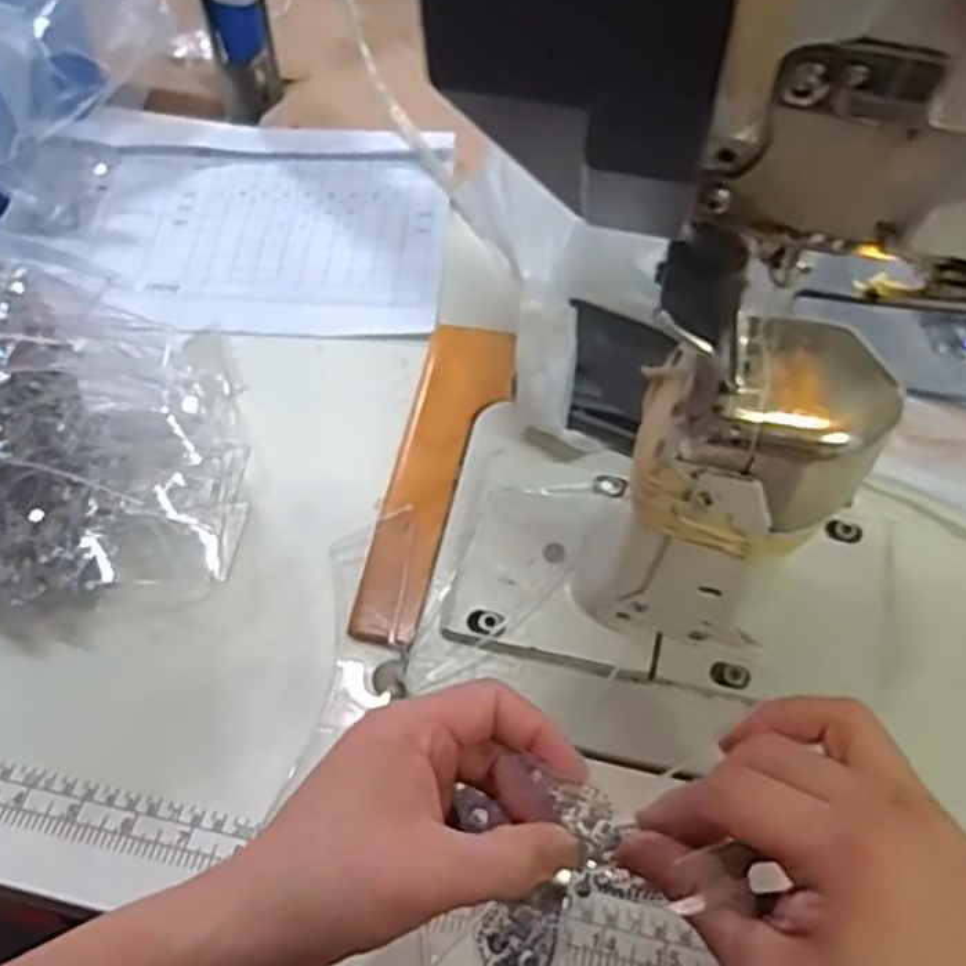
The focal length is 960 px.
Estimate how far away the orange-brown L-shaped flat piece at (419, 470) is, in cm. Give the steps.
Edge pixels: (481, 329), (385, 651)
Actual size ≈ 17.6 cm
Apparent size = √((481 − 385)² + (651 − 329)²) = 336 px
Depth = focal length × actual size / apparent size = 960 × 17.6 / 336 = 50.3 cm
